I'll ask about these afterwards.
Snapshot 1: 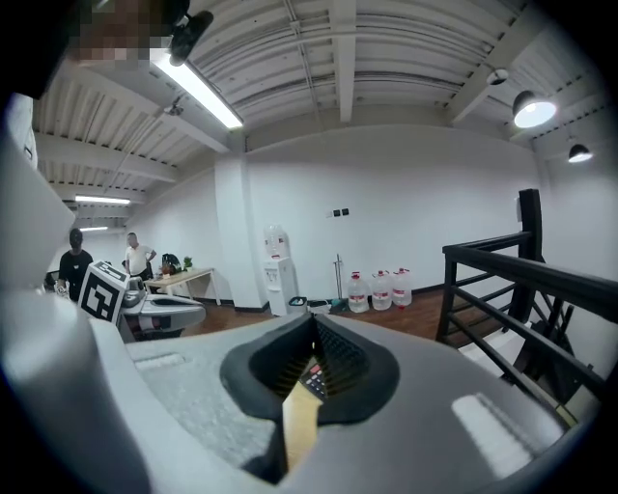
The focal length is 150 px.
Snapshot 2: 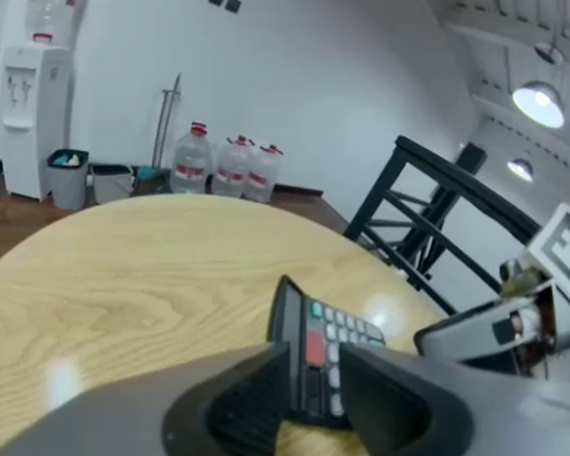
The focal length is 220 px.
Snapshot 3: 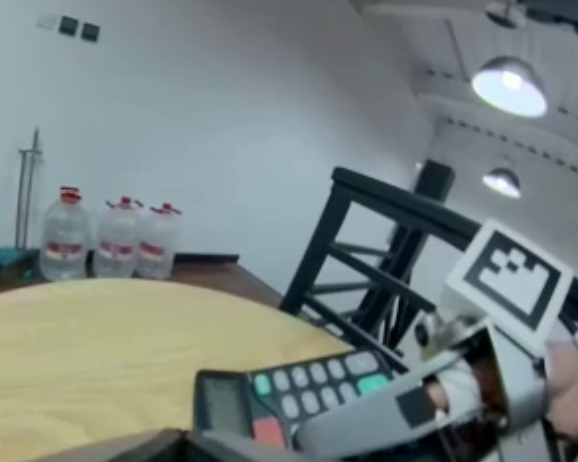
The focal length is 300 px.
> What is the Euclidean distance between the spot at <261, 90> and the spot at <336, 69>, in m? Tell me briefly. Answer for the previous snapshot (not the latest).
Looks like 0.75 meters.
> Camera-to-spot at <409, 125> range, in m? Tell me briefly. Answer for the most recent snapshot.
About 4.74 meters from the camera.
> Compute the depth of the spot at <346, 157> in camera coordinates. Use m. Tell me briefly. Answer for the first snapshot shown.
Maybe 1.84 meters.
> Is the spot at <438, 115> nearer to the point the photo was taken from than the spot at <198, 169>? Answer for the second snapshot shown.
Nope
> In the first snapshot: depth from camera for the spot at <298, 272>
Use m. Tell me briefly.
2.08 meters, roughly.
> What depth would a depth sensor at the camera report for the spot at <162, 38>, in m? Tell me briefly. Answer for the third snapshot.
1.52 meters from the camera.
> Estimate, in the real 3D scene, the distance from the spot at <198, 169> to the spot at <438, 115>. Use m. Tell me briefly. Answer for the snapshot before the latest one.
Around 3.76 meters, point to point.
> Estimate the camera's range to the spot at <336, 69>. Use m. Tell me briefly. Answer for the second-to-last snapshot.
Somewhere near 1.74 meters.
